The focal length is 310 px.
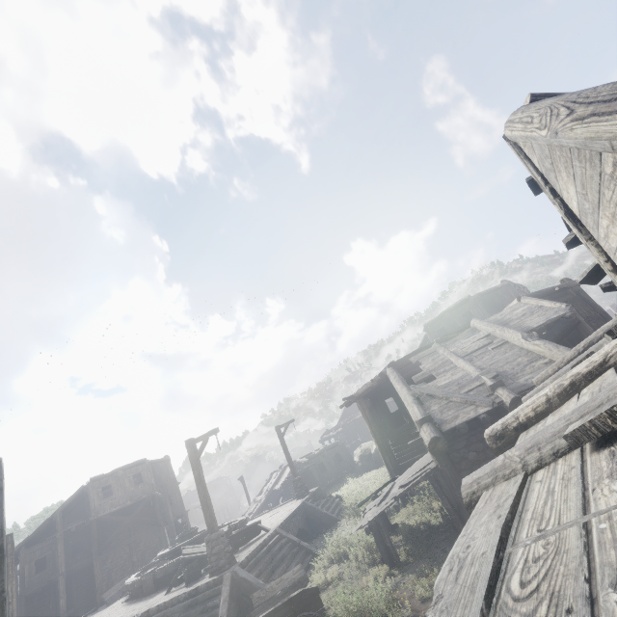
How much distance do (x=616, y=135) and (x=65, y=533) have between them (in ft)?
131

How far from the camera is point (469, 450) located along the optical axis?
941cm

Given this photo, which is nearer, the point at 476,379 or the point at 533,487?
the point at 533,487

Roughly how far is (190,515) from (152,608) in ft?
198

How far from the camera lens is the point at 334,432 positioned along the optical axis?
44.1 m

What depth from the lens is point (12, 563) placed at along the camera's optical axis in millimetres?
13672

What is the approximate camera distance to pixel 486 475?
2654 millimetres

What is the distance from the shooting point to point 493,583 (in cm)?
143

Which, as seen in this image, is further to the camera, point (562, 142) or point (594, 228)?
point (594, 228)

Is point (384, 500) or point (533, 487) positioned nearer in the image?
point (533, 487)

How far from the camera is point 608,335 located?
4.06 metres

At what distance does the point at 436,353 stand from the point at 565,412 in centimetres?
1163

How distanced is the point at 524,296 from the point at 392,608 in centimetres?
1339

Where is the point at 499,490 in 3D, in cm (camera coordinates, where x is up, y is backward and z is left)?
(-142, -241, -149)

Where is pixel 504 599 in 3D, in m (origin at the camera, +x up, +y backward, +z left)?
(-1.24, -1.32, -0.84)

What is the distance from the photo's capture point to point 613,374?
3.02 metres

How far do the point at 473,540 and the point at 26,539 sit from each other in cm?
3853

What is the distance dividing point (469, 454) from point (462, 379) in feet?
9.23

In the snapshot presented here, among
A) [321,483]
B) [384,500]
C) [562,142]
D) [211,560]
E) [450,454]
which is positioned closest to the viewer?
[562,142]

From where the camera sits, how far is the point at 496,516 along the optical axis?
1988mm

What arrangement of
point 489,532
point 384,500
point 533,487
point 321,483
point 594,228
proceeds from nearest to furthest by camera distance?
point 489,532
point 533,487
point 594,228
point 384,500
point 321,483

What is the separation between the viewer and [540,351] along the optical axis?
10.2 meters

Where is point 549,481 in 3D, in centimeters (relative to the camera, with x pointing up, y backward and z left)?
(-115, -205, -160)
